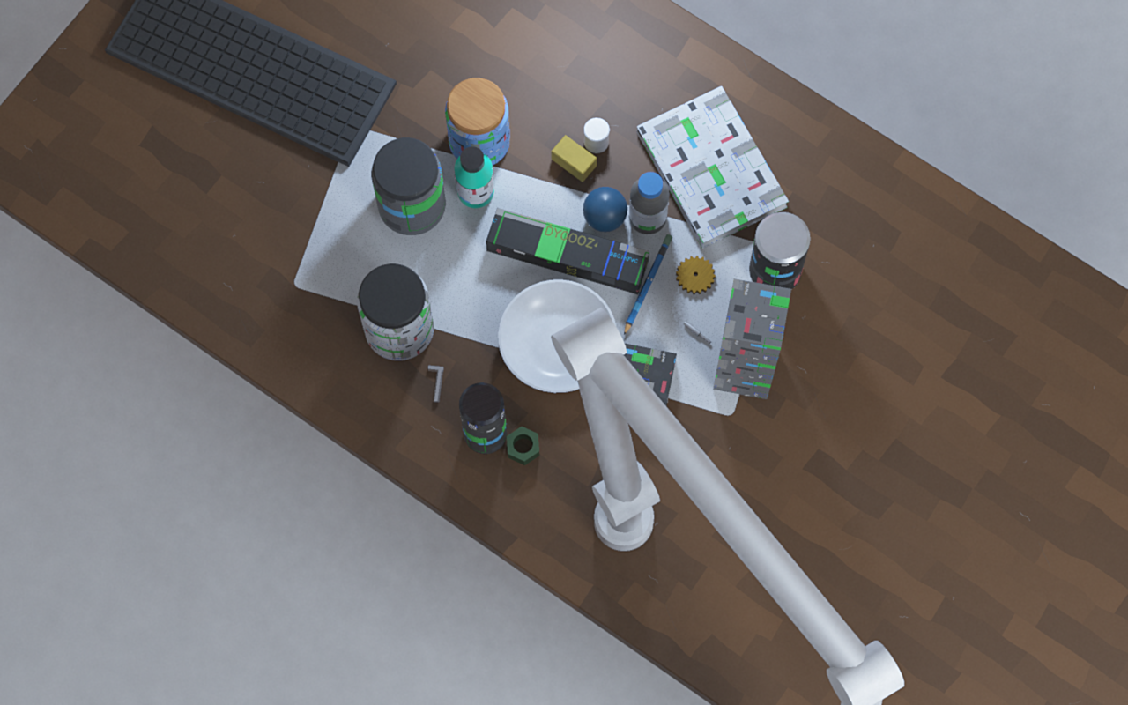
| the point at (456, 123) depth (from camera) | 2.87 meters |
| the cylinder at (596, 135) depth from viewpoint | 2.94 meters |
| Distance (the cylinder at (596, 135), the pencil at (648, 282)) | 0.20 meters |
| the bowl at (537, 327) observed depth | 2.90 meters |
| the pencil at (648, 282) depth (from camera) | 2.92 meters |
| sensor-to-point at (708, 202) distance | 2.93 meters |
